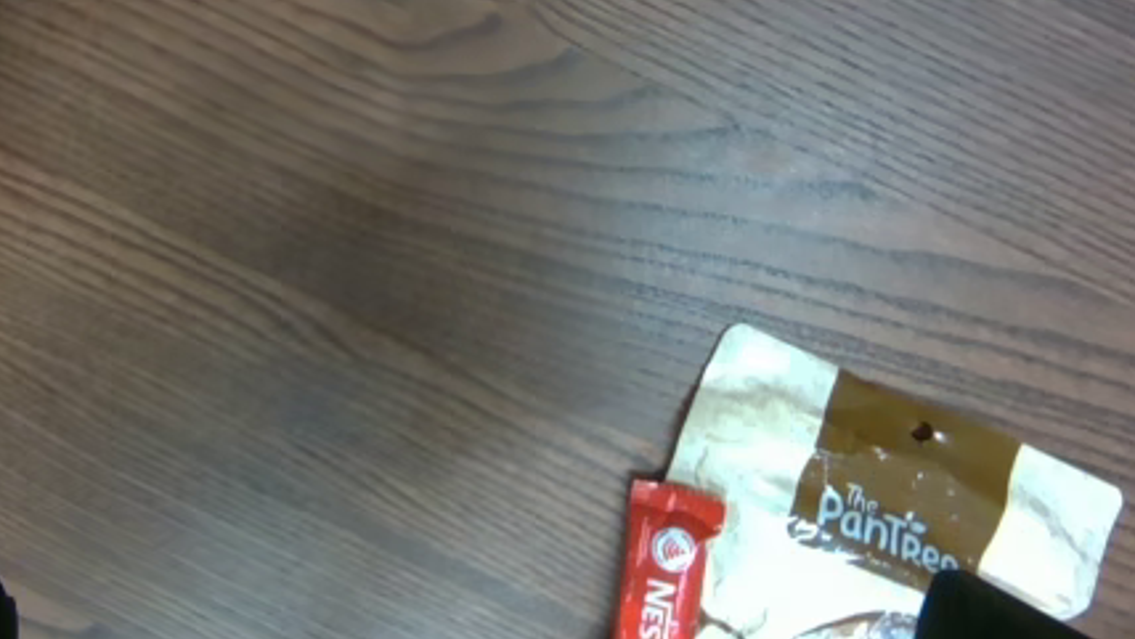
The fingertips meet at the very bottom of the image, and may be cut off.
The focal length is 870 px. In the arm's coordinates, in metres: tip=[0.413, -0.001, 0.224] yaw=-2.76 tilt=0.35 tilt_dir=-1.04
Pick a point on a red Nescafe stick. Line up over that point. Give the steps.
Red Nescafe stick: at (677, 513)
Going straight down, the gripper lands at: (485, 336)
Error right in the image ~ 0.070 m
Error up in the image ~ -0.059 m
Image right, in the arm's axes = (cos(yaw), sin(yaw)) = (cos(-2.76), sin(-2.76)) = (-0.928, -0.372)
Image up, in the arm's axes = (-sin(yaw), cos(yaw)) = (0.372, -0.928)
Move = error right * image right + error up * image up = 0.070 * (-0.928, -0.372) + (-0.059) * (0.372, -0.928) = (-0.087, 0.029) m
Goal = tip + move = (0.413, -0.001) + (-0.087, 0.029) = (0.326, 0.028) m
Length of the move = sqrt((-0.087)**2 + 0.029**2) = 0.092 m
Lined up before the move (within 0.02 m)? 0.092 >= 0.02, so no
